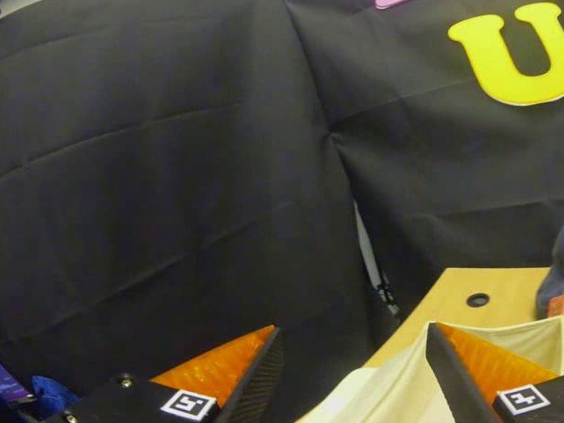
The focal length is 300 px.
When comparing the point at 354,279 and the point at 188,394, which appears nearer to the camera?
the point at 188,394

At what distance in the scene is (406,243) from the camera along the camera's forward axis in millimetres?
896

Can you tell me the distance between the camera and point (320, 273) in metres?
0.875

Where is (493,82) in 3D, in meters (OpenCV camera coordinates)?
(0.507, -0.385, 0.547)

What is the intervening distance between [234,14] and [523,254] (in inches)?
49.26

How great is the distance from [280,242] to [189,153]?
0.362 m

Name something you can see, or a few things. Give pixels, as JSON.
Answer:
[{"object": "cream fabric storage box", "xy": [399, 411]}]

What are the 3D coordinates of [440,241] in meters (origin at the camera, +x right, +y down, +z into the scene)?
(0.469, 0.104, 0.800)

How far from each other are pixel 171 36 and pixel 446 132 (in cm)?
85.8

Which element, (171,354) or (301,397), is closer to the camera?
(171,354)

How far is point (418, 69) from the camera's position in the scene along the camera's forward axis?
27.09 inches

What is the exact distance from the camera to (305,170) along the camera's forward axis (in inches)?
35.14

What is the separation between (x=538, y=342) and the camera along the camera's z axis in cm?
22.4

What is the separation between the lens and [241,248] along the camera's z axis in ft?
2.517

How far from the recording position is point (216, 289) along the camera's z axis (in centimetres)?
71.9

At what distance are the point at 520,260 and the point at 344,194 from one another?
23.62 inches

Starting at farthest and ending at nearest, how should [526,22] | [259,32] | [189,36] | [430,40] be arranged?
[259,32], [189,36], [430,40], [526,22]

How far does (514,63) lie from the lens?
0.483 metres
